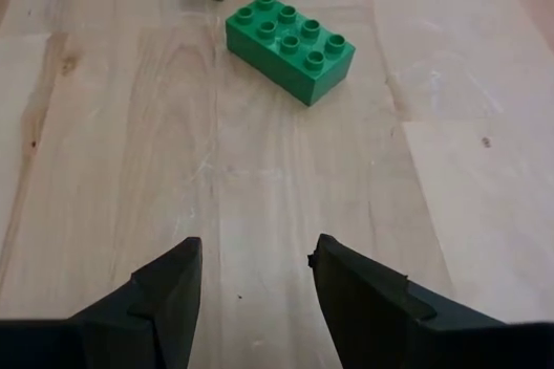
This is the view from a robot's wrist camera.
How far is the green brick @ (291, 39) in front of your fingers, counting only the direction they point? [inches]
~3.6 in
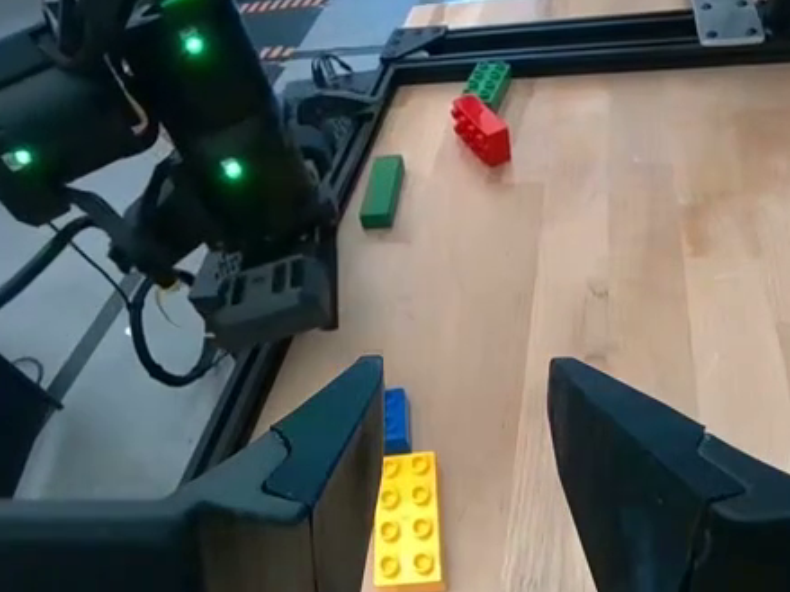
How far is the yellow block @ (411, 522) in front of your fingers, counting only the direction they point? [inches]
~5.1 in
